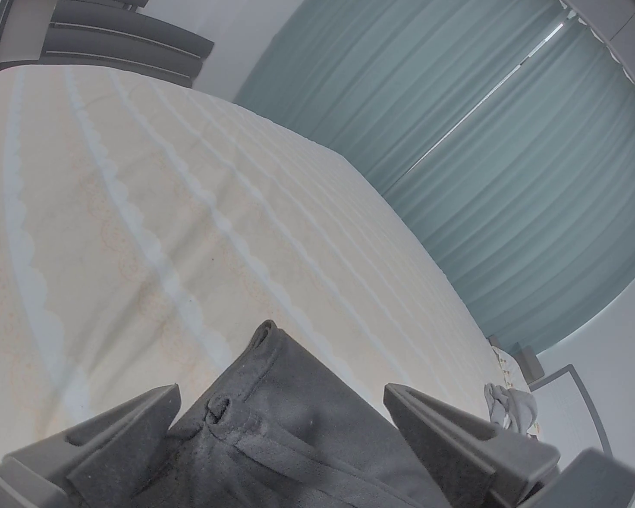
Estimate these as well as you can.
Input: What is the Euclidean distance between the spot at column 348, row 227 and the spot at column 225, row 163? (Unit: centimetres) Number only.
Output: 24.3
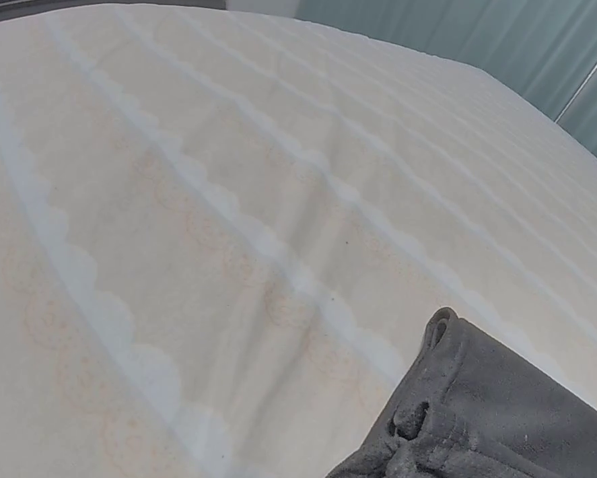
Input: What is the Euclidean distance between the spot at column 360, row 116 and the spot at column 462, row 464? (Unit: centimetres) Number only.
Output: 30.7
